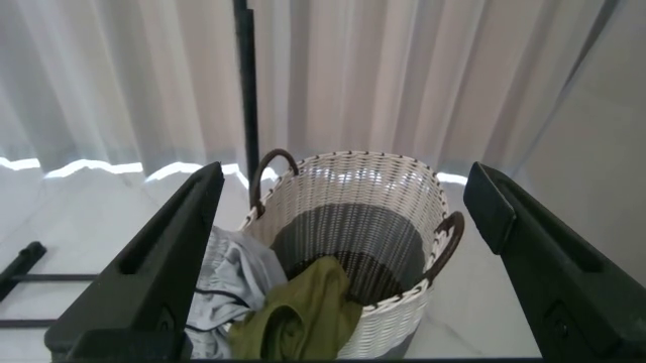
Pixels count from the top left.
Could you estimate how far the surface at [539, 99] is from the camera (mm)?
1184 mm
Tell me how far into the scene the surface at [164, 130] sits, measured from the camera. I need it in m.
1.308 m
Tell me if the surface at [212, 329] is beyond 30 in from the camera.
No
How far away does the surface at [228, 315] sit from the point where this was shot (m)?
0.400 m
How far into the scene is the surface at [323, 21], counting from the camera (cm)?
105.4 cm
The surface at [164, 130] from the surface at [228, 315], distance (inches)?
43.4 in
